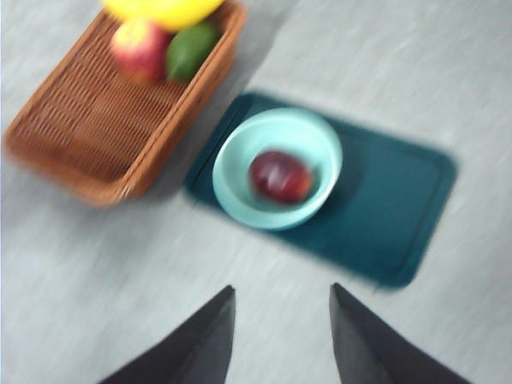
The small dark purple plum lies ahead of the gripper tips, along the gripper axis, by 25.0 cm.
